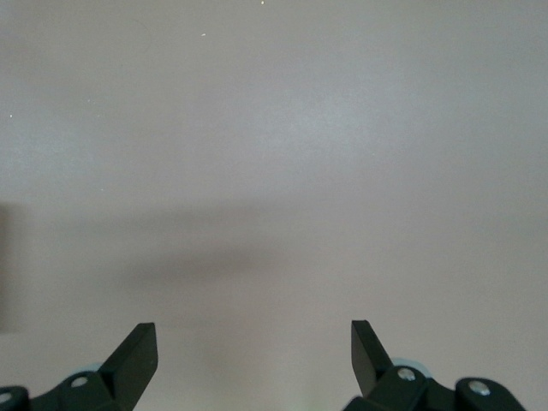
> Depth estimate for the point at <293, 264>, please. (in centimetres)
62.2 cm
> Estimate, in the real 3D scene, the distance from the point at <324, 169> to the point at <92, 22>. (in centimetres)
47.6 cm
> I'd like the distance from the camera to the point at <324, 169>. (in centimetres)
60.1 cm
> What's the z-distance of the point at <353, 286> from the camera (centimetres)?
62.9 cm
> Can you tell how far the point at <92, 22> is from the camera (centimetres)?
56.5 cm
